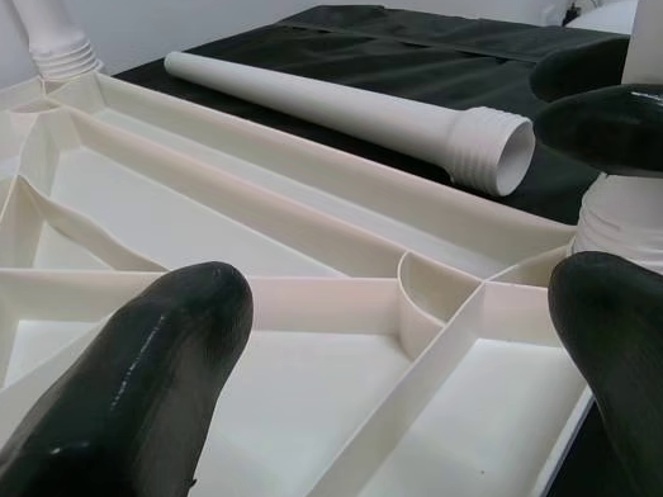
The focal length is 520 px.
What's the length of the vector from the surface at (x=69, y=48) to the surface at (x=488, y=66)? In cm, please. 36.2 centimeters
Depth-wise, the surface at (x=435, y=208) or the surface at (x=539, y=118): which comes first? The surface at (x=539, y=118)
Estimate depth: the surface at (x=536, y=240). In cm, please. 21.1 centimeters
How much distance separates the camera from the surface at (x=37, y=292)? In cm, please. 20.9 centimeters
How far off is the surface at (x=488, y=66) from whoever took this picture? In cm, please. 46.0 centimeters
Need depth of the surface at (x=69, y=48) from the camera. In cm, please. 42.8 centimeters
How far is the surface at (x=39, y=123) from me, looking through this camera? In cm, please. 37.1 centimeters
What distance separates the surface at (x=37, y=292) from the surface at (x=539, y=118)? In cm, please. 20.0 centimeters
